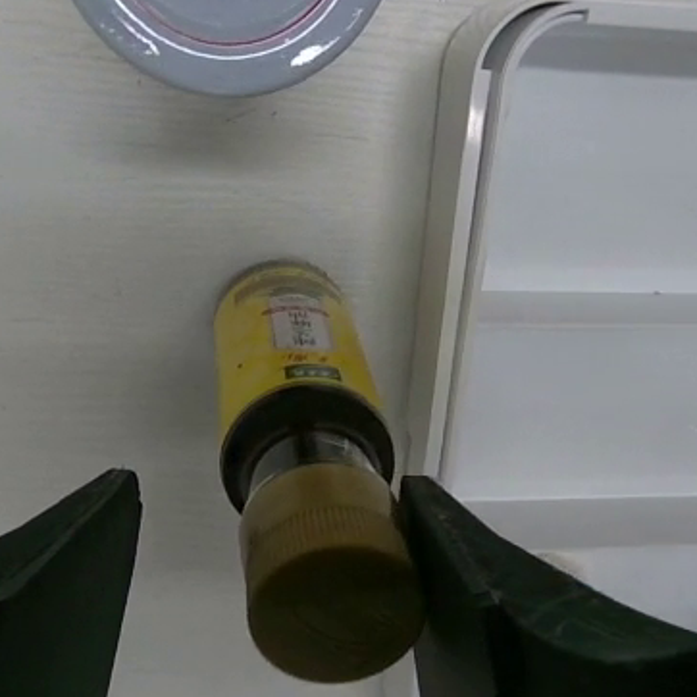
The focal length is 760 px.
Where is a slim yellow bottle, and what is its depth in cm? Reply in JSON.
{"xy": [334, 592], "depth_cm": 11.8}
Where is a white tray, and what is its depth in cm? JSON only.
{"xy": [667, 389], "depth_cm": 26.7}
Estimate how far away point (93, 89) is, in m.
0.219
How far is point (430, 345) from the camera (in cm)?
23.2
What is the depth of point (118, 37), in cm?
13.2
